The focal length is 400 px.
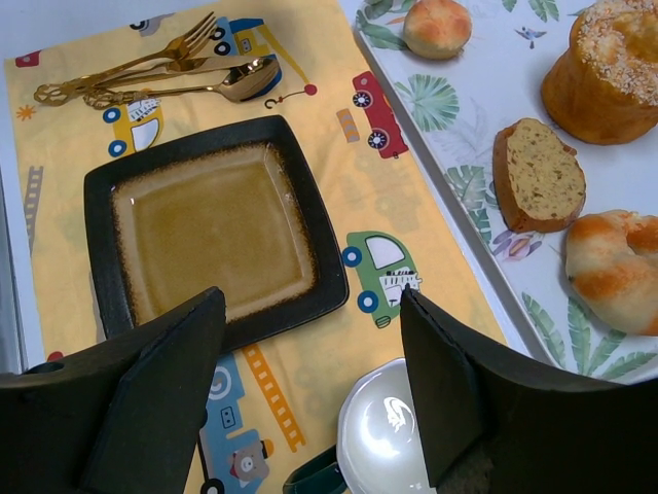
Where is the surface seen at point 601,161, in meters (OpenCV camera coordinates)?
(0.261, -0.088, 0.382)

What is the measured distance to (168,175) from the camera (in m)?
0.368

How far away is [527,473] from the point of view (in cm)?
6.4

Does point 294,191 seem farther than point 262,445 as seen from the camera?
Yes

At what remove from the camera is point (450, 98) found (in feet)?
1.334

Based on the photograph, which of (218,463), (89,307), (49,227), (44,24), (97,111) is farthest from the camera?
(44,24)

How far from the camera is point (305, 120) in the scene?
402mm

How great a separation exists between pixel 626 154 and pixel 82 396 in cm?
47.3

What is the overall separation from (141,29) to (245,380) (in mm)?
397

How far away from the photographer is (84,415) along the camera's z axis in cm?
6.0

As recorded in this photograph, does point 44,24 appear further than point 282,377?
Yes

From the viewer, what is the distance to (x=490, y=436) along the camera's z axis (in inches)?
2.82

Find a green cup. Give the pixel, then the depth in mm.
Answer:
[382,432], 304 mm

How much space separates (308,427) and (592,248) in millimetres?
269

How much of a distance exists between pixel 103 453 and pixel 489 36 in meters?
0.501

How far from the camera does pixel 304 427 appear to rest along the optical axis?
0.315 meters

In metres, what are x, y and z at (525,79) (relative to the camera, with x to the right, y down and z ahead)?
(0.203, -0.179, 0.412)

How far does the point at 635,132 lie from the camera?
0.371 meters
